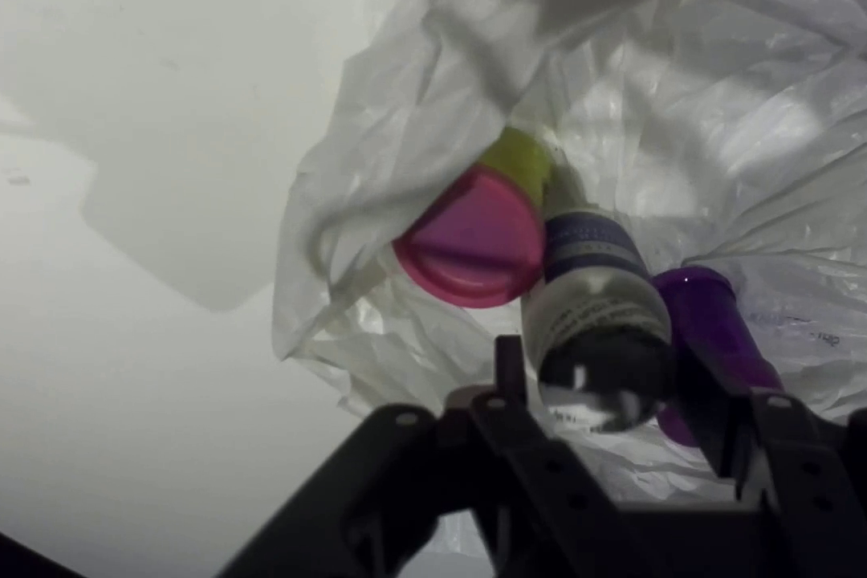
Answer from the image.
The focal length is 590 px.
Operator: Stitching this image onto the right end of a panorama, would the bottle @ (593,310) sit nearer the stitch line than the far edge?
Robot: no
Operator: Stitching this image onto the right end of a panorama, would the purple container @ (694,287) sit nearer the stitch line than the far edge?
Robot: no
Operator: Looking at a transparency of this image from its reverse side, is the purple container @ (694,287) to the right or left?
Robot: left
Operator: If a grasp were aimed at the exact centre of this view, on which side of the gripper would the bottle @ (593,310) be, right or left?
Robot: right
